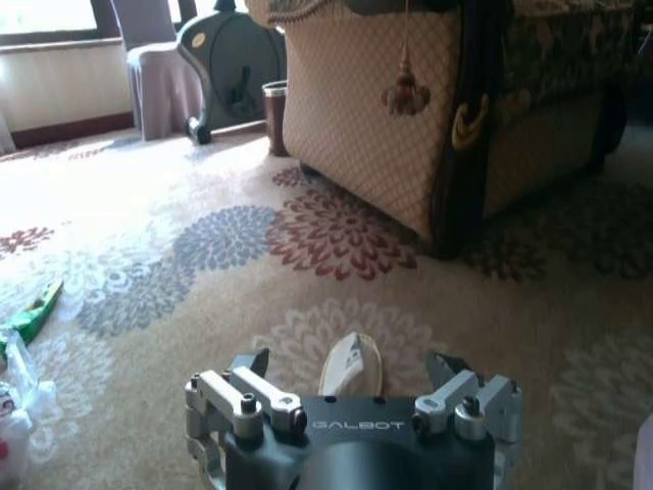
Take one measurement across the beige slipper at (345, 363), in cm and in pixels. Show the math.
Real size ≈ 10.4 cm
Edges: (324, 363), (382, 363)
Size in the image = 382 - 324 = 58 px
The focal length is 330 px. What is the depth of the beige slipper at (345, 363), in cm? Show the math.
Distance = focal length × real size / size in the image = 330 × 10.4 / 58 = 59.2 cm
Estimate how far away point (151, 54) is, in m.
2.139
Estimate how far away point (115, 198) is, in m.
1.406
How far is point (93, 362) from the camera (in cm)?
68.9
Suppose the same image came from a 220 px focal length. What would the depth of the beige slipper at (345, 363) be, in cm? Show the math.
Distance = focal length × real size / size in the image = 220 × 10.4 / 58 = 39.4 cm
